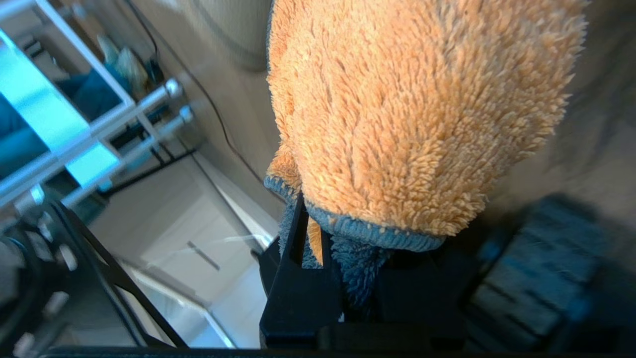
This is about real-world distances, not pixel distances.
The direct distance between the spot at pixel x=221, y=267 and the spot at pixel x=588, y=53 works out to 237.2 centimeters.
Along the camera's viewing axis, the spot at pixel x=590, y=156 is 23.1 centimeters out.
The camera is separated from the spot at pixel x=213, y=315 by 239.5 centimeters.
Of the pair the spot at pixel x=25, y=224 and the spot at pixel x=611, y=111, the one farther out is the spot at pixel x=25, y=224.
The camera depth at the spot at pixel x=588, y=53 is 19.4 centimeters.
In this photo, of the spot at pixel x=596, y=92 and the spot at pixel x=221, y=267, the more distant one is the spot at pixel x=221, y=267.
